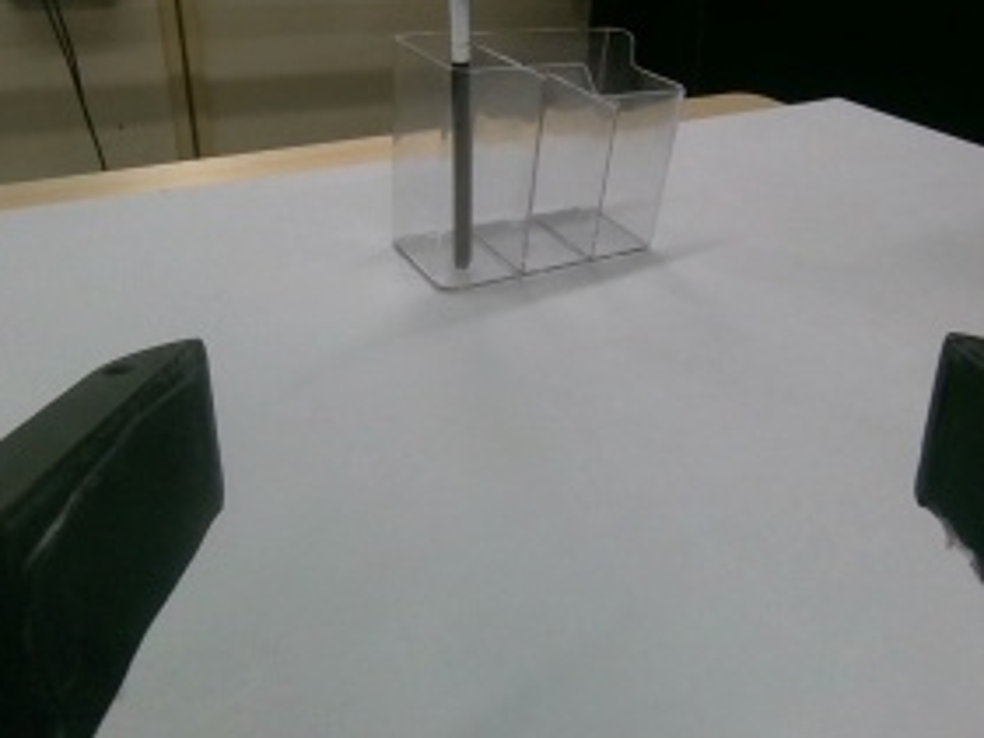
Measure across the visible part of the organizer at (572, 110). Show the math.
Actual size ~ 13.1 cm
Opposite edges: (392, 161), (665, 156)
Size in the image = sqrt((665 - 392)**2 + (161 - 156)**2) = 273 px
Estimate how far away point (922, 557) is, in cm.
23.1
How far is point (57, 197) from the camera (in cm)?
44.6
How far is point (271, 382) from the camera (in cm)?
27.8
